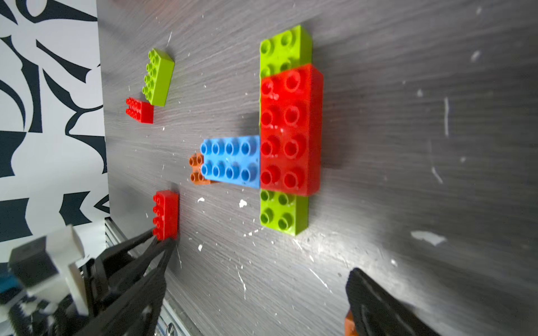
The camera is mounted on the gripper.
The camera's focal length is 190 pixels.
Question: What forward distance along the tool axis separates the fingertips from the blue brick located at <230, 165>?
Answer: 2.5 inches

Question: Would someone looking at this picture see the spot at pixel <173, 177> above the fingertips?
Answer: yes

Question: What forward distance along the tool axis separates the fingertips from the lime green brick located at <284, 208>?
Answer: 1.7 inches

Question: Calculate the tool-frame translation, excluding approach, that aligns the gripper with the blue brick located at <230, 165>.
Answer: left by 0.9 inches, up by 1.1 inches

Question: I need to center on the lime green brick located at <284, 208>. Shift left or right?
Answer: right

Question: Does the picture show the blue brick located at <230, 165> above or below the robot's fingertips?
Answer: above

